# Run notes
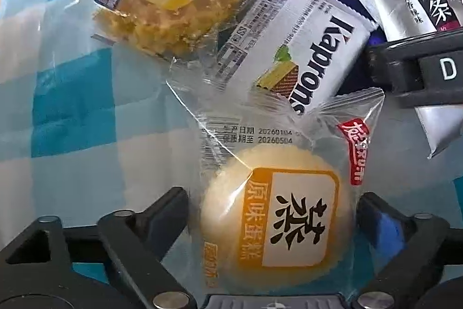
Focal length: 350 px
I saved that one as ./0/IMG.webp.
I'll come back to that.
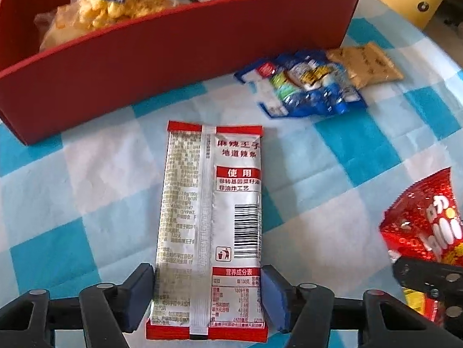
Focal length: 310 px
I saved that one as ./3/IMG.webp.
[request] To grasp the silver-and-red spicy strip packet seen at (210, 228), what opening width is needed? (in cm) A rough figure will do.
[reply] 5 cm
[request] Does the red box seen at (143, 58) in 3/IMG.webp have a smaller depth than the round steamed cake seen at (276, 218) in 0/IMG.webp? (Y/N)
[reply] N
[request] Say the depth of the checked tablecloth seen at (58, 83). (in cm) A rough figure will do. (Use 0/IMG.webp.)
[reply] 17 cm
